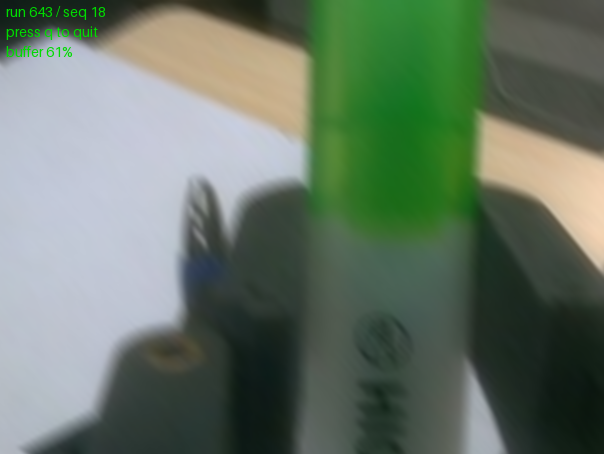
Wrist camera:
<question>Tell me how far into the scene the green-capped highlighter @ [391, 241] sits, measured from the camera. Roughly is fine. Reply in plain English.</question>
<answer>Looks like 0.08 m.</answer>
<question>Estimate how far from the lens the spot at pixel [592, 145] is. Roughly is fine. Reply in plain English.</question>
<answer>Roughly 1.38 m.</answer>
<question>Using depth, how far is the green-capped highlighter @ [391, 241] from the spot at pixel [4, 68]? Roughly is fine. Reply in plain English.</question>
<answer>Looks like 0.41 m.</answer>
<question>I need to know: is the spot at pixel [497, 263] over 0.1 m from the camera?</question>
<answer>no</answer>
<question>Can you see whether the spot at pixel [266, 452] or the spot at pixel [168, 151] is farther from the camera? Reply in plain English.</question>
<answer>The spot at pixel [168, 151] is the farther one.</answer>
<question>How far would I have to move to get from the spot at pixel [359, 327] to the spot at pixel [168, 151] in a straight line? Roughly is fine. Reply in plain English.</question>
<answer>roughly 0.30 m</answer>
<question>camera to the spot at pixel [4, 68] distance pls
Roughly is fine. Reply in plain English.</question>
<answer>It's roughly 0.43 m from the lens.</answer>
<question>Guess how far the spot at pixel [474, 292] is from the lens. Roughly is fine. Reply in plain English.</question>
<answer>It's 0.09 m away.</answer>
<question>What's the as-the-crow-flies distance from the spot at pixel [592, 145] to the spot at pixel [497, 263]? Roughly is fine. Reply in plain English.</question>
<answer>About 1.42 m.</answer>
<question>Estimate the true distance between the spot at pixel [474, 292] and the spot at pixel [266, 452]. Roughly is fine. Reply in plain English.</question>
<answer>Around 0.03 m.</answer>
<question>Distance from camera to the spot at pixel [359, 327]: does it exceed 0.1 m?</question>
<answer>no</answer>
